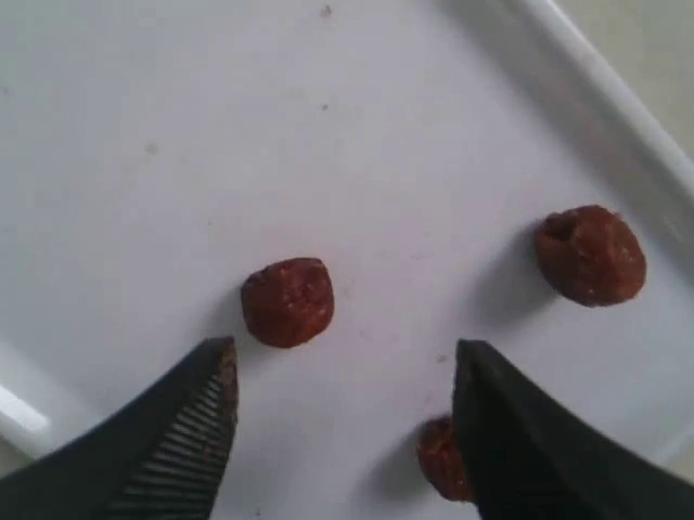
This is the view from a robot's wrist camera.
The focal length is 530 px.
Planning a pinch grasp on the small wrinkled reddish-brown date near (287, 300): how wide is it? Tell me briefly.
Maybe 26 mm.
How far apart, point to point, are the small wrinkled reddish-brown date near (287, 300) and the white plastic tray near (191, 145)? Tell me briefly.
Approximately 51 mm.
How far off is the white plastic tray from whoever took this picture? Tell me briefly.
Looks like 149 mm.
